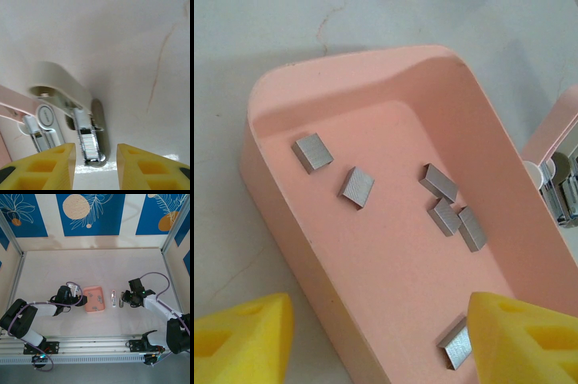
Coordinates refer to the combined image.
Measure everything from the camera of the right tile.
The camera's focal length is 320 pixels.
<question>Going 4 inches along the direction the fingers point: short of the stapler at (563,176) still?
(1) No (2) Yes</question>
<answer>2</answer>
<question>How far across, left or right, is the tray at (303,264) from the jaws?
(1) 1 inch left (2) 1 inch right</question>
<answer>1</answer>
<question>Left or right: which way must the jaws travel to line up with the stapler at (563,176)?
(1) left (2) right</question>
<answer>2</answer>
